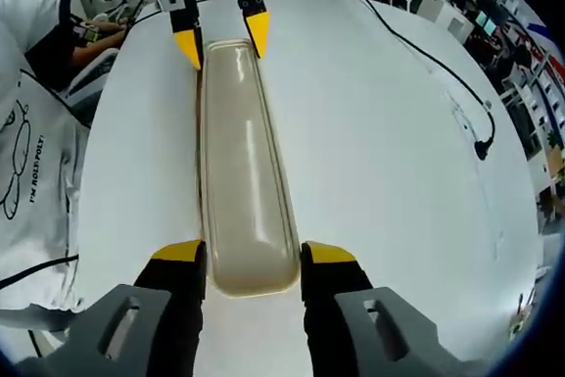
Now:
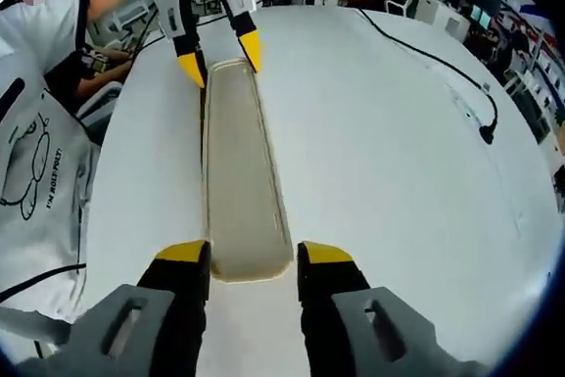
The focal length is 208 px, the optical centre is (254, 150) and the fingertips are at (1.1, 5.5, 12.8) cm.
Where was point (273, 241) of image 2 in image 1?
[279, 250]
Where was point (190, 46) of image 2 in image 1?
[189, 22]
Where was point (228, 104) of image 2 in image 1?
[227, 87]
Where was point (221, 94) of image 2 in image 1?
[219, 76]
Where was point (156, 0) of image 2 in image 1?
out of view
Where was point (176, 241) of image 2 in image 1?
[173, 240]
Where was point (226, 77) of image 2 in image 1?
[224, 58]
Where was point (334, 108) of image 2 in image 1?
[337, 107]
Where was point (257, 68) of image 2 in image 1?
[261, 52]
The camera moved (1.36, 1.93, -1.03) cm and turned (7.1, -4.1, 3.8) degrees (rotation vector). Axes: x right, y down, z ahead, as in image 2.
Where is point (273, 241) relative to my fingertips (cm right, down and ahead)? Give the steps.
Match in image 1: (279, 250)
Lens distortion: too large to triangulate
Depth by eye ≈ 11.8 cm
Right of the camera ≈ 1.2 cm
Down from the camera ≈ 5.6 cm
Offset = (right, down, depth) − fingertips = (1.2, 5.6, 11.8) − (1.1, 5.5, 12.8) = (0.1, 0.1, -1.0) cm
Between the fingers? yes
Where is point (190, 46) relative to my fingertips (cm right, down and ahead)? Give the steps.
Match in image 1: (189, 22)
Lens distortion: too large to triangulate
Depth by eye ≈ 19.1 cm
Right of the camera ≈ -6.7 cm
Down from the camera ≈ -11.0 cm
Offset = (right, down, depth) − fingertips = (-6.7, -11.0, 19.1) − (1.1, 5.5, 12.8) = (-7.8, -16.5, 6.3) cm
Between the fingers? no
